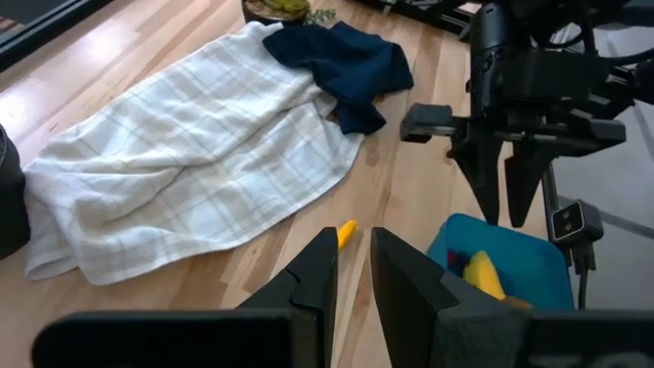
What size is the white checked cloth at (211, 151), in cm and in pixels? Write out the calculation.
True size ≈ 36.7 cm
Edge pixels: (26, 267), (316, 86)
Size in the image = sqrt((316 - 26)^2 + (267 - 86)^2) = 342 px
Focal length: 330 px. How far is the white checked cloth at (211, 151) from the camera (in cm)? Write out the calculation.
Depth = focal length * true size / size in the image = 330 * 36.7 / 342 = 35.4 cm
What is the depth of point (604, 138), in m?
0.273
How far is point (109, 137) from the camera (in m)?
0.357
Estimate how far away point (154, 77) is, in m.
0.410
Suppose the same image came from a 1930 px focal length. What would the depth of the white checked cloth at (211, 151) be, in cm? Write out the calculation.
Depth = focal length * true size / size in the image = 1930 * 36.7 / 342 = 207.1 cm
